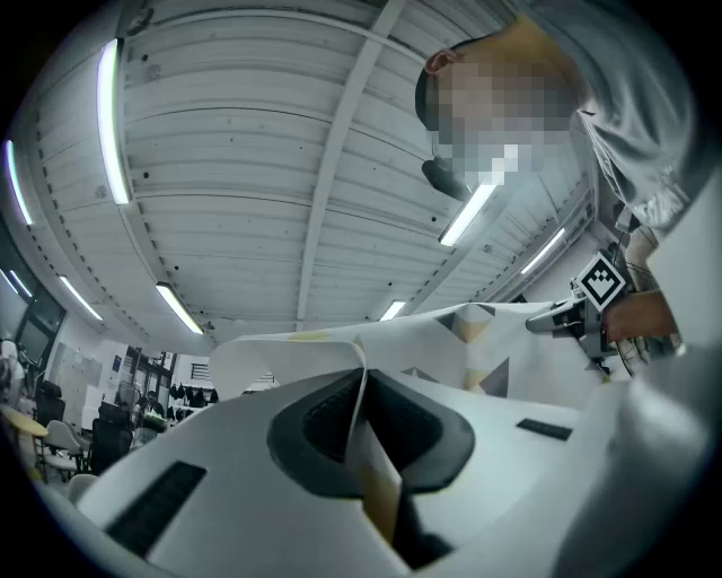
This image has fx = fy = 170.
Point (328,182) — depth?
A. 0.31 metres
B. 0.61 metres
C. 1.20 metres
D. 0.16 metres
C
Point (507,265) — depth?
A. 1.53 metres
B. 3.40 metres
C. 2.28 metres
B
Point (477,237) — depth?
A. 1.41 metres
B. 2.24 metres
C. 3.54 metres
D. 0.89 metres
B
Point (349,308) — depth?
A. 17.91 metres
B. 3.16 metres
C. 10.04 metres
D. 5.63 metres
B
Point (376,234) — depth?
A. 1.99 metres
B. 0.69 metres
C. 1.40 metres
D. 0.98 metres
A
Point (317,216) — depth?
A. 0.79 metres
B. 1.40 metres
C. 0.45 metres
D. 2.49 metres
B
